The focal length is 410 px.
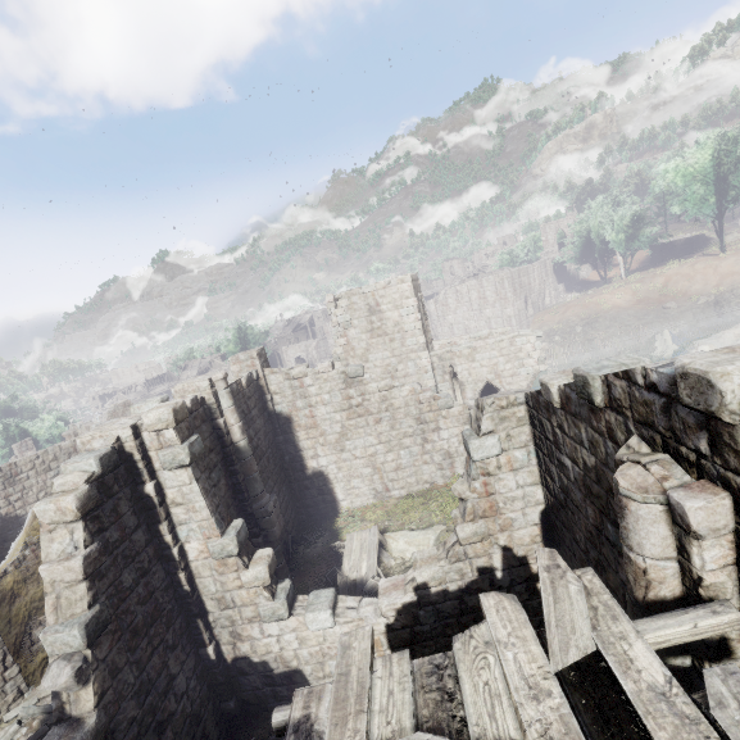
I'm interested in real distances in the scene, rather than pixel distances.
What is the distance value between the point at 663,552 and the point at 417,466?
49.7ft

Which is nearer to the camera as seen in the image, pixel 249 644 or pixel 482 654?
pixel 482 654

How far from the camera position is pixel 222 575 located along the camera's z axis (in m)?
9.79

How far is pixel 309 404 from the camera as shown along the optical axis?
1854cm

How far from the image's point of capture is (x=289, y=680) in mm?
10235

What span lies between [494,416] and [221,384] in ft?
29.4

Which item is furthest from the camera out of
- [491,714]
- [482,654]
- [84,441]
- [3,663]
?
[3,663]

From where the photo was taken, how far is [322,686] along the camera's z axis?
389 cm

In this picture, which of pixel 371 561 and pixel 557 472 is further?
pixel 371 561

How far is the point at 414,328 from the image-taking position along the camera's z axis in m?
22.3

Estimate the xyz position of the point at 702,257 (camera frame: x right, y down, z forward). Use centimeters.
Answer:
(3694, -1251, 4607)

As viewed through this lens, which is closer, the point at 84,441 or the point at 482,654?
the point at 482,654

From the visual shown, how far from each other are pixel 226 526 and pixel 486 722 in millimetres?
8256

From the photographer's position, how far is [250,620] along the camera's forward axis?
996 centimetres

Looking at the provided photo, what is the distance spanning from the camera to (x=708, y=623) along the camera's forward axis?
11.1 feet

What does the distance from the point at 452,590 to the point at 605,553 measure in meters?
4.34

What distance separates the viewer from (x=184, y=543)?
381 inches

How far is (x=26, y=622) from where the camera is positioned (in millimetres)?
13150

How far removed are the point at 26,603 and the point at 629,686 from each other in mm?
17387

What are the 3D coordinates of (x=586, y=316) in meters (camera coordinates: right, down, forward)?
(24.56, -6.06, 46.79)

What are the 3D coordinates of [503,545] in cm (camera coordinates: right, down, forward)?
(307, 406, 944)

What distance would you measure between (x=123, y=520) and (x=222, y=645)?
171 inches

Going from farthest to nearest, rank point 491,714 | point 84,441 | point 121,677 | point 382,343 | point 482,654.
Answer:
point 382,343
point 84,441
point 121,677
point 482,654
point 491,714
